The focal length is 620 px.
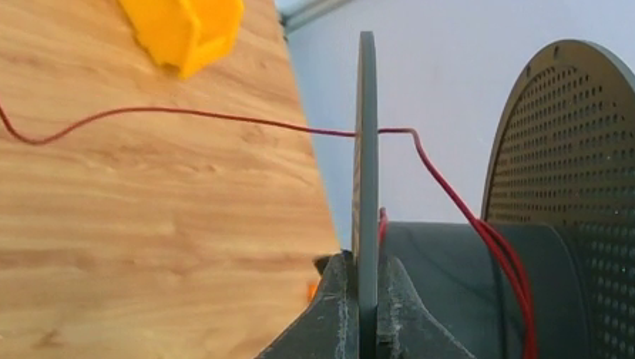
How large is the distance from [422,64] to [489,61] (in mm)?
108

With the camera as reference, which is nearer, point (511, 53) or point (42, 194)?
point (42, 194)

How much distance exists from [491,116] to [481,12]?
16.5 centimetres

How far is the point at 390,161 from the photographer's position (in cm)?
98.9

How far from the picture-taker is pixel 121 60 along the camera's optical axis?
2.156ft

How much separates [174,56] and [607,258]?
60.2cm

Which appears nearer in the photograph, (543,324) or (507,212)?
(543,324)

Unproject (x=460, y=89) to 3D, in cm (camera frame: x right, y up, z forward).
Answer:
(22.4, 14.0, 94.4)

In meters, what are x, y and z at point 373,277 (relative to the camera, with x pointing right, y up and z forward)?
(0.011, -0.019, 0.117)

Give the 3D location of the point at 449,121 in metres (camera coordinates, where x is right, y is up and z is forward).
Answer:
(0.207, 0.090, 0.949)

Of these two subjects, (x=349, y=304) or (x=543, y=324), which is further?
(x=543, y=324)

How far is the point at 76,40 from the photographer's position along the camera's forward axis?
0.61 m

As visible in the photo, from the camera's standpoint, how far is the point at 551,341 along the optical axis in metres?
0.16

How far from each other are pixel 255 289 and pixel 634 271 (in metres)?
0.60

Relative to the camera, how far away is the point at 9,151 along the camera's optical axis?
50.5 centimetres

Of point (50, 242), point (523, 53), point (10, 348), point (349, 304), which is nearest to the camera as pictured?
point (349, 304)

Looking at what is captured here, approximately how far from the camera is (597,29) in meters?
0.85

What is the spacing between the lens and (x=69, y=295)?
50.2 cm

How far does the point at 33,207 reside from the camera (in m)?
0.51

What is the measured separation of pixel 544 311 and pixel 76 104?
0.52 metres

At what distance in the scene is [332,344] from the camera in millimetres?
90

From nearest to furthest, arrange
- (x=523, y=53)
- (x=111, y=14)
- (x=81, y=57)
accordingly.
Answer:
(x=81, y=57) < (x=111, y=14) < (x=523, y=53)

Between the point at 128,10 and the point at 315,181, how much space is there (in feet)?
1.22
